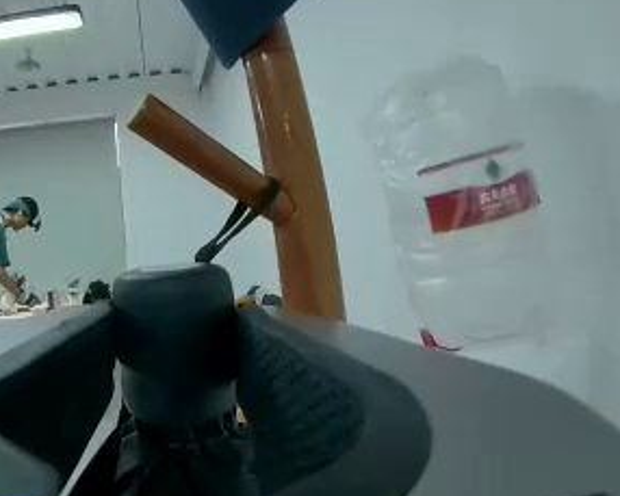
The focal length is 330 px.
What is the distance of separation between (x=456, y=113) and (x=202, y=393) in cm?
53.6

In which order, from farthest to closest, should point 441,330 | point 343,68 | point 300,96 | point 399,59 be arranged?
point 343,68 > point 399,59 > point 441,330 > point 300,96

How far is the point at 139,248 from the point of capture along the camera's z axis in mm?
3009

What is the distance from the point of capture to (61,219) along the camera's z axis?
2.665 metres

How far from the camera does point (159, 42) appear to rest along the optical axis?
2.321m

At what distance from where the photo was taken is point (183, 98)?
3.110 meters

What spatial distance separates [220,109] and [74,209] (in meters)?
1.837

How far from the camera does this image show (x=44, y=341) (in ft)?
0.205

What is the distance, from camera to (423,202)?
0.543 metres

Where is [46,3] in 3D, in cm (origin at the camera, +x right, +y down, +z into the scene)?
(-172.6, -165.7, 130.3)

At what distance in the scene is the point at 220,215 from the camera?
331.2 cm

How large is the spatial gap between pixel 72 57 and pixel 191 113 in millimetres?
1422

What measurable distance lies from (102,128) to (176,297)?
3585 mm

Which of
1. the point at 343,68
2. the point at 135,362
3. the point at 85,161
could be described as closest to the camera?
the point at 135,362

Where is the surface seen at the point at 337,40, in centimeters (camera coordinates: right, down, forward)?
(14.8, -73.1, 107.9)

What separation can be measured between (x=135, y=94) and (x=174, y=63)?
565mm

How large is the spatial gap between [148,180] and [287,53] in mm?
3296

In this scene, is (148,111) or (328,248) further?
(328,248)

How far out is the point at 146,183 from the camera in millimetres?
2992

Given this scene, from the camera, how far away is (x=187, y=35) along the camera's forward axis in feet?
7.762

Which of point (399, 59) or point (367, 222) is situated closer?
point (399, 59)

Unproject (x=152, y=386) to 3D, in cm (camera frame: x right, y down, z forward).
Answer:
(-4.7, 4.9, 10.2)
